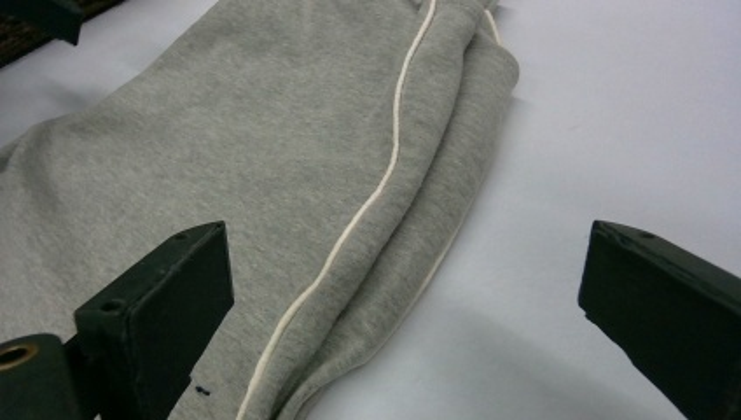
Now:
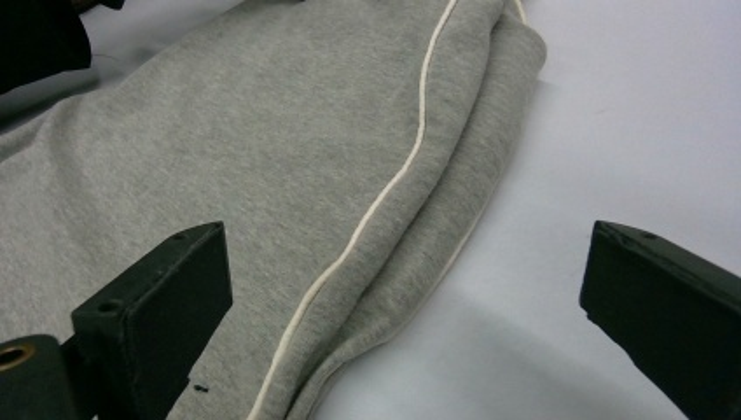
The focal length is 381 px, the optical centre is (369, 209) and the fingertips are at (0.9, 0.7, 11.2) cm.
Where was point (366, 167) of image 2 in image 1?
[341, 188]
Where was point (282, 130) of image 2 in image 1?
[260, 152]
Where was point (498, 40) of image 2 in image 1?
[471, 59]
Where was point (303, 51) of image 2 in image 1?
[280, 70]
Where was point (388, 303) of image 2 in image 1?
[364, 326]
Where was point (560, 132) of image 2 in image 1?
[534, 148]
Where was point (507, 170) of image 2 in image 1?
[483, 187]
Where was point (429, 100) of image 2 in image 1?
[402, 122]
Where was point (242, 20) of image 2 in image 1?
[218, 37]
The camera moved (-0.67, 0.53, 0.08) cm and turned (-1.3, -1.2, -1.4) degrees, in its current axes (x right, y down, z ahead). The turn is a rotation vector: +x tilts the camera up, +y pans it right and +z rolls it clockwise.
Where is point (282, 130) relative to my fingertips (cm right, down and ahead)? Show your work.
Match in image 1: (260, 152)
Lens distortion: small
With the camera's turn undone = (260, 152) rotated by (1.3, 1.2, 1.4) degrees = (270, 141)
Parallax in x = 270 - 282 = -12 px
Pixels from centre = 270 - 369 = -99 px
Depth = (focal length × move right - pixels from centre × move ahead) / parallax = (381 × (-0.67) - (-99) × 0.08) / (-12) = (-255.27 - (-7.92)) / (-12) = -247.35 / (-12) = 20.6 cm
Right of the camera = (x - centre x) × depth / focal length = (282 - 369) × 20.6 / 381 = -4.7 cm
Down from the camera = (y - centre y) × depth / focal length = (130 - 209) × 20.6 / 381 = -4.3 cm
Offset = (right, down, depth) - fingertips = (-4.7, -4.3, 20.6) - (0.9, 0.7, 11.2) = (-5.6, -5.0, 9.4) cm
If I closed now, would that point be between the fingertips? no
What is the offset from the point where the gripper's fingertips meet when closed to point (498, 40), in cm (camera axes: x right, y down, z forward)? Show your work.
Match in image 1: (471, 59)
Lens distortion: small
With the camera's turn undone = (471, 59) rotated by (1.3, 1.2, 1.4) degrees = (484, 51)
Parallax in x = 484 - 498 = -14 px
Pixels from centre = 484 - 369 = 115 px
Depth = (focal length × move right - pixels from centre × move ahead) / parallax = (381 × (-0.67) - 115 × 0.08) / (-14) = (-255.27 - 9.2) / (-14) = -264.47 / (-14) = 18.9 cm
Right of the camera = (x - centre x) × depth / focal length = (498 - 369) × 18.9 / 381 = 6.4 cm
Down from the camera = (y - centre y) × depth / focal length = (40 - 209) × 18.9 / 381 = -8.4 cm
Offset = (right, down, depth) - fingertips = (6.4, -8.4, 18.9) - (0.9, 0.7, 11.2) = (5.5, -9.1, 7.7) cm
If I closed now, would that point be between the fingertips? no
